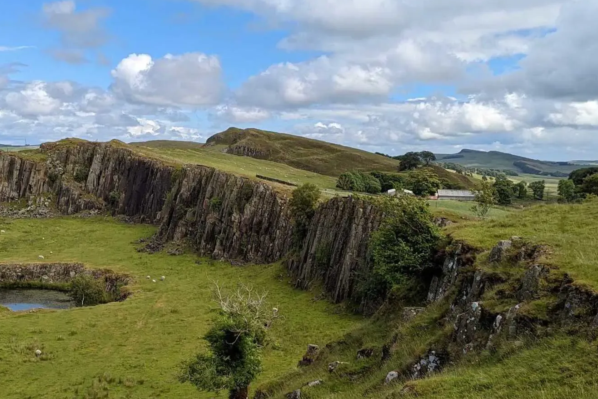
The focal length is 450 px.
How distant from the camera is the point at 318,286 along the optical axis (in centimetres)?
5476

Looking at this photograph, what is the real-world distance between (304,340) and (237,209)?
115 feet

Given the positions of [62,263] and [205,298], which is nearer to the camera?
[205,298]

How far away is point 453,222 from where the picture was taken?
45177 mm

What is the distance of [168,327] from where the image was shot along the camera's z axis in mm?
45861

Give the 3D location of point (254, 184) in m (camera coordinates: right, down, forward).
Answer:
(-7.46, -2.34, 74.18)

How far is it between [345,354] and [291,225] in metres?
39.3

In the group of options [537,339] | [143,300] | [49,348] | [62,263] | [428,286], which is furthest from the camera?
[62,263]

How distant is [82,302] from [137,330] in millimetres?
18400

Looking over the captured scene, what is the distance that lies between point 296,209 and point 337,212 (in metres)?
11.4

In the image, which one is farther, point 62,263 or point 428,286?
point 62,263

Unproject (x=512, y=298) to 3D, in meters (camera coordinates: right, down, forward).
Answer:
(9.47, 4.42, 20.73)

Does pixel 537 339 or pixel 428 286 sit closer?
pixel 537 339

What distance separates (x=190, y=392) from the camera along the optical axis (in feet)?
109

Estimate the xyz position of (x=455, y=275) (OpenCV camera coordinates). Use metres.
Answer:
(9.33, 4.54, 27.60)

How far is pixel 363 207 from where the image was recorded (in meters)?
50.8

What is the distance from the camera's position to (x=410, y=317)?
86.8 feet

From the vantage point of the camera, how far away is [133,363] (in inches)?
1488

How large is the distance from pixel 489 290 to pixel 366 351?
7756 mm

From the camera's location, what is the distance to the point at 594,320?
16465 mm

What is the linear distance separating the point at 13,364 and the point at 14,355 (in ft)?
5.87

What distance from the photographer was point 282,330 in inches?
1784

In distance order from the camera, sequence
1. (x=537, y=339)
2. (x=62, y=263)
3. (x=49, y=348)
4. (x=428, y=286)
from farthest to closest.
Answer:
1. (x=62, y=263)
2. (x=49, y=348)
3. (x=428, y=286)
4. (x=537, y=339)
